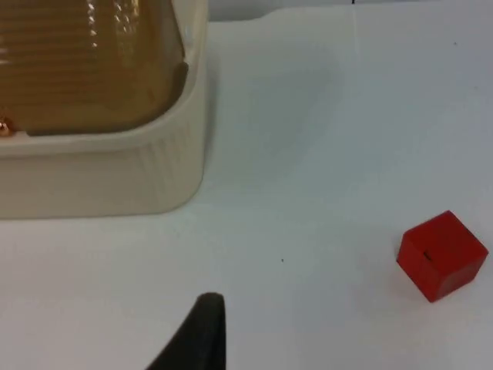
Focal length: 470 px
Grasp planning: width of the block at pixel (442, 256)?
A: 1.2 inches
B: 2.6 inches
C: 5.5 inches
B

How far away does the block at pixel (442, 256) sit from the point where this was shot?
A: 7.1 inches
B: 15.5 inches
B

